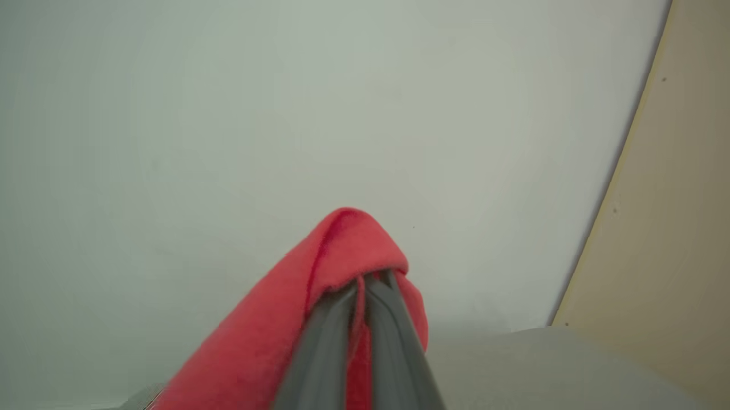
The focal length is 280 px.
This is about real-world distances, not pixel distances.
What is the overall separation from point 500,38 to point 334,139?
44.5cm

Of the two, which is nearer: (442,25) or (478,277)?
(442,25)

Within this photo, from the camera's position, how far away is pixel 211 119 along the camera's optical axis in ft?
1.613

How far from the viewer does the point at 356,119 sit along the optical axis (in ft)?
1.823

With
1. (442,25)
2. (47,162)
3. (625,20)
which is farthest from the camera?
(625,20)

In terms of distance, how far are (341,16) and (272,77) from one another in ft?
0.566

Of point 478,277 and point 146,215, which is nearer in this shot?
point 146,215

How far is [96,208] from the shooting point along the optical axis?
0.467 meters

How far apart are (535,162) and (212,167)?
2.324ft

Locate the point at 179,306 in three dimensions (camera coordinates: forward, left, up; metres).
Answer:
(0.558, 0.368, -0.162)

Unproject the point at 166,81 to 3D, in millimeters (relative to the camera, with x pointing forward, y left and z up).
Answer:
(454, 325, 242)

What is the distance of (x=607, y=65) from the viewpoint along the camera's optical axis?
679 mm

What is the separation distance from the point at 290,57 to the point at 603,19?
792 millimetres

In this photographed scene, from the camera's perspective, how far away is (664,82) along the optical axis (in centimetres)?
58.9

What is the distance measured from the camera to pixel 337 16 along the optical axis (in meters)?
0.510

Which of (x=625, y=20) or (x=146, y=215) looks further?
(x=625, y=20)

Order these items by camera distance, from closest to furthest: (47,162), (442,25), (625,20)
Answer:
(47,162) → (442,25) → (625,20)

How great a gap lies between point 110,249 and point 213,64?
1.228 feet

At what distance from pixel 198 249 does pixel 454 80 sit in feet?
2.049

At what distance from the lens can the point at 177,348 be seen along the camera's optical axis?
0.579 m

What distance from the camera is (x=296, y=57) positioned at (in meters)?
0.509

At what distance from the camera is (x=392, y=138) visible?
55.4cm

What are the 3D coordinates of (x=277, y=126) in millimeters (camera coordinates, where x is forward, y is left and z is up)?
(531, 161, 191)
